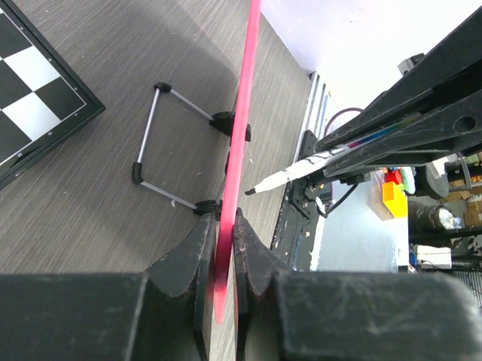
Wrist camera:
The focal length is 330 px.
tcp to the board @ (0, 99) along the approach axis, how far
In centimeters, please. 15.8 centimeters
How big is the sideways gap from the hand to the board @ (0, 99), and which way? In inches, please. left 7.8 inches
